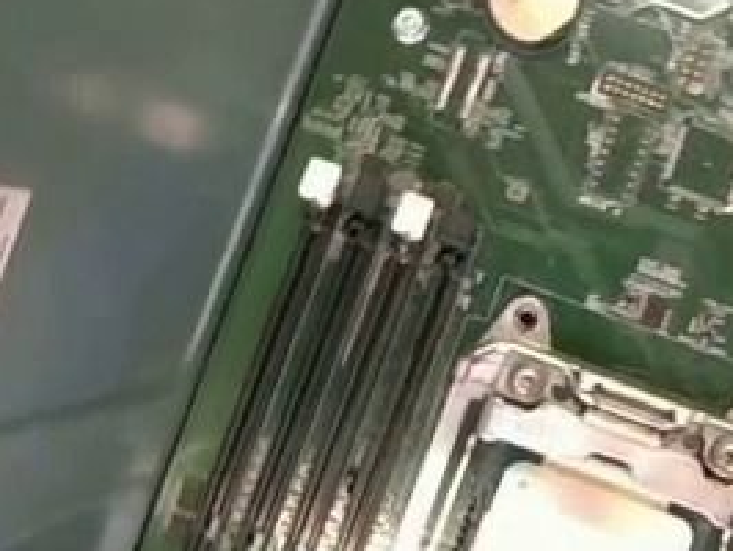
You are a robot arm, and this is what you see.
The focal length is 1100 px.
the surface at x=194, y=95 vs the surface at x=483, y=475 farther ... surface at x=483, y=475
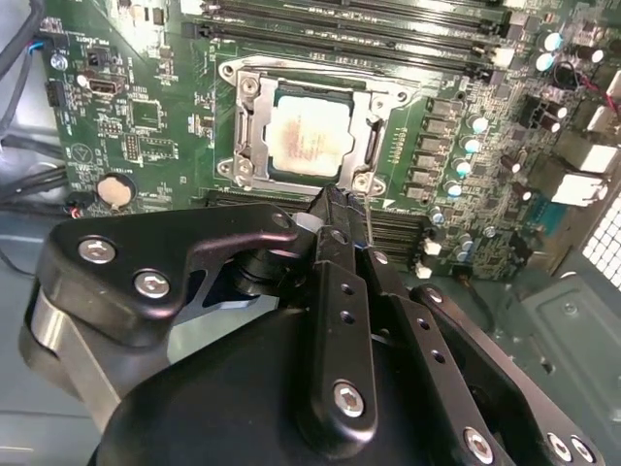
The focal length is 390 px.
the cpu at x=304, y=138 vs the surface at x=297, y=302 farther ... cpu at x=304, y=138
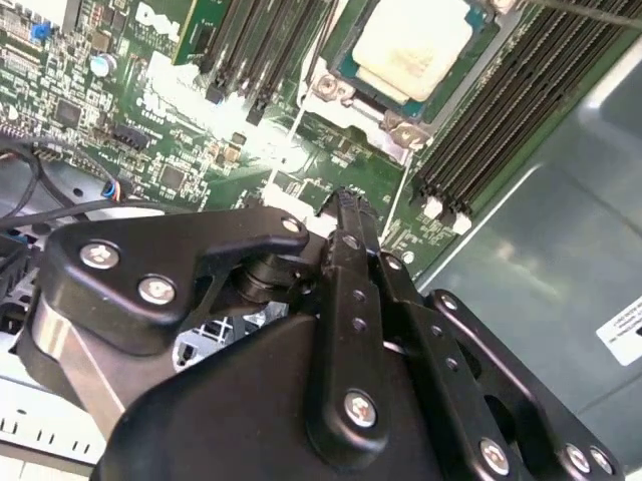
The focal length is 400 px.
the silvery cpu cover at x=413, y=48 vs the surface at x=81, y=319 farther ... silvery cpu cover at x=413, y=48
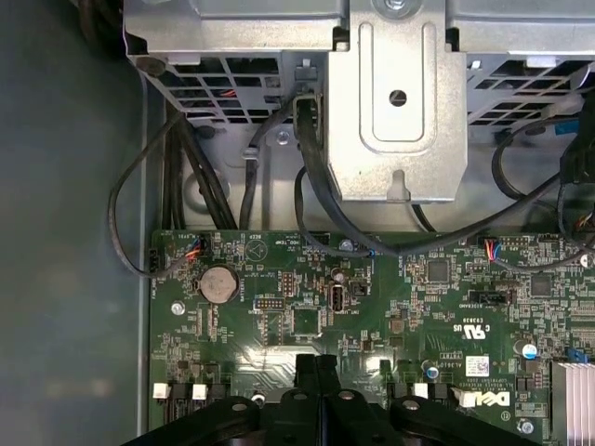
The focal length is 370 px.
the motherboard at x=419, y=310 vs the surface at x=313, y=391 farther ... motherboard at x=419, y=310
